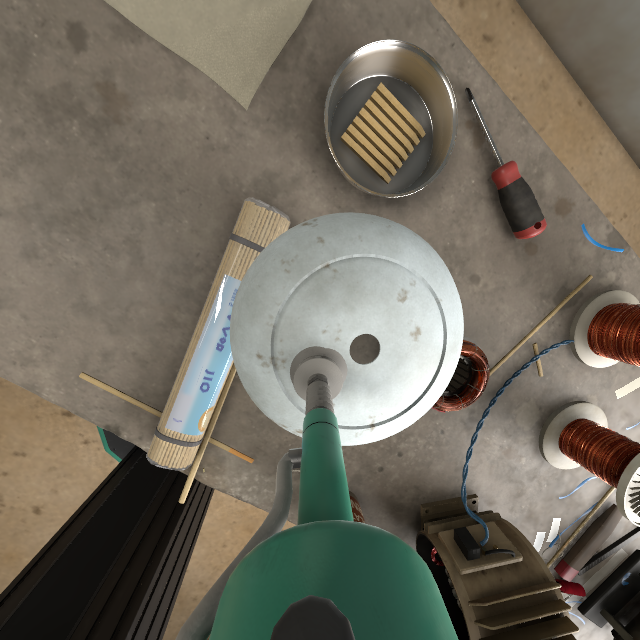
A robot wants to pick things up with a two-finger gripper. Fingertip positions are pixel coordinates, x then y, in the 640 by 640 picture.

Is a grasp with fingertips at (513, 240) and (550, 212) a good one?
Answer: No

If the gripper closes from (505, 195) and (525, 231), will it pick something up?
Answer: No

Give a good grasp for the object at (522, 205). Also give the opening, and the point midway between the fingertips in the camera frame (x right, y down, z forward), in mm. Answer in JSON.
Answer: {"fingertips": [[479, 185], [518, 162]], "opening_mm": 60, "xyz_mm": [235, -192, 323]}

